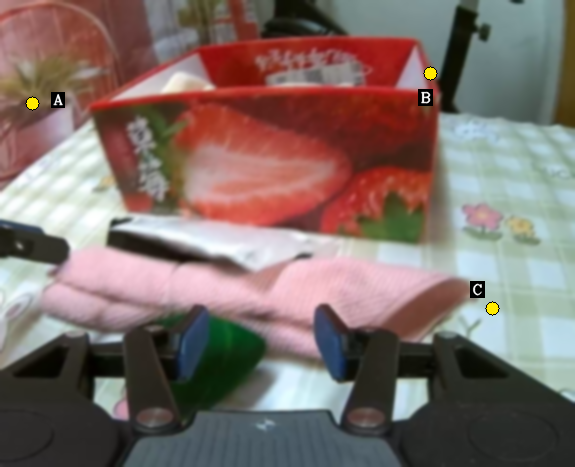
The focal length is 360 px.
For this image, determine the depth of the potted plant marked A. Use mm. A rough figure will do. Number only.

565

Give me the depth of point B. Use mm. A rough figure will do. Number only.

253

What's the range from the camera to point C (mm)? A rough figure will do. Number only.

226

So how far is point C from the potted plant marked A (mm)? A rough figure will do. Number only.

816

